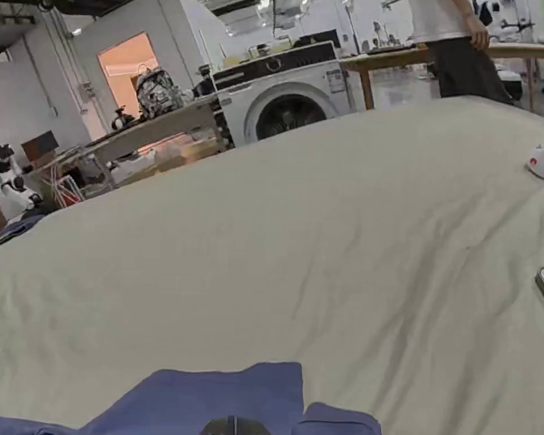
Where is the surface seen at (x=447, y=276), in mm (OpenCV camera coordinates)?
(176, 52, 296)

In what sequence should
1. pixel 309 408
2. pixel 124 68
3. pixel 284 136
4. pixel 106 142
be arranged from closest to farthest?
pixel 309 408 → pixel 284 136 → pixel 106 142 → pixel 124 68

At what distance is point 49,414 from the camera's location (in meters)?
0.25

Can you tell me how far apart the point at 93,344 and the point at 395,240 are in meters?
0.39

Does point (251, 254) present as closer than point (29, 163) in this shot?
Yes

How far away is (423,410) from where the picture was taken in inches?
7.33

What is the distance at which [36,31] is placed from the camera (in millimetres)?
4683

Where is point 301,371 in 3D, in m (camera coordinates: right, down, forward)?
(0.026, 0.124, 0.246)

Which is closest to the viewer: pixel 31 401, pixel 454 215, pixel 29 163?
pixel 31 401

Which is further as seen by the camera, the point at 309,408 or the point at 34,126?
the point at 34,126

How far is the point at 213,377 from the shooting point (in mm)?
260

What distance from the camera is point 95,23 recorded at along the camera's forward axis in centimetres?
543.5

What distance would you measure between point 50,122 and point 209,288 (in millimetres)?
6982

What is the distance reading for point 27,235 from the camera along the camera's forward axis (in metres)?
0.98

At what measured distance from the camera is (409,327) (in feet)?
0.84

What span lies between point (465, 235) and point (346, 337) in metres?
0.20

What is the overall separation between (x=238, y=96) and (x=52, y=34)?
19.944 feet

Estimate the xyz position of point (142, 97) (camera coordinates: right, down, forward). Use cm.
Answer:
(-71.6, -71.6, 172.7)

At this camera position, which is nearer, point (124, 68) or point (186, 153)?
point (186, 153)

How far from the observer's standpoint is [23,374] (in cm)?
31.2

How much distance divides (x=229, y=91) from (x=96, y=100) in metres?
5.98

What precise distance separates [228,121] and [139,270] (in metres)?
1.22

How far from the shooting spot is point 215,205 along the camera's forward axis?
64.9 centimetres
